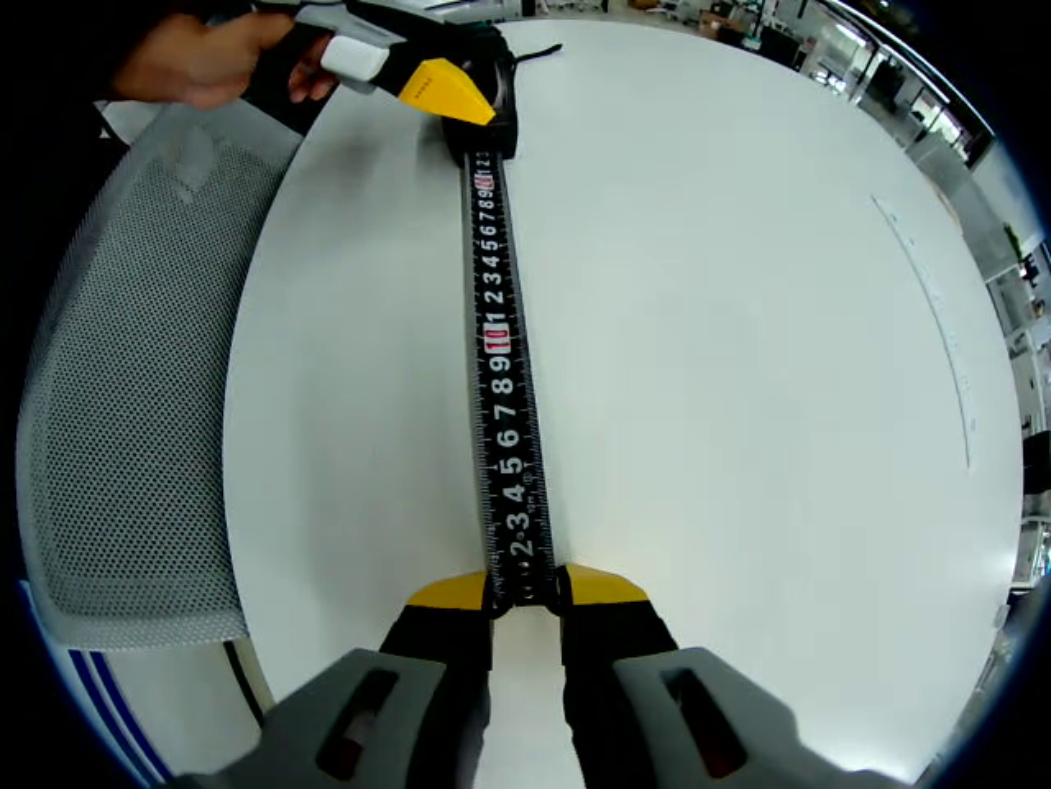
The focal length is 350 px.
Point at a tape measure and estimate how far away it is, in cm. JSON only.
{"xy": [516, 521], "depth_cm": 10.8}
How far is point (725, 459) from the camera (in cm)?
13.0
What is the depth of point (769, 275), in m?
0.150
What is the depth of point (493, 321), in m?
0.128
